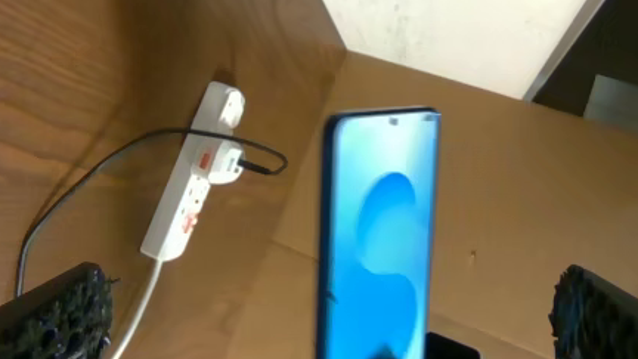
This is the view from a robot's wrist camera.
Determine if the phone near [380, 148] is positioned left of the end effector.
no
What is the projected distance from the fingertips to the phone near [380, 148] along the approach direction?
about 11.4 cm
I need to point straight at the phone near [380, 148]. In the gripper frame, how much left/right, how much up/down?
1.9 cm to the right / 3.1 cm down
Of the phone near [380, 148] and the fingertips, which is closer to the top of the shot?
the phone near [380, 148]
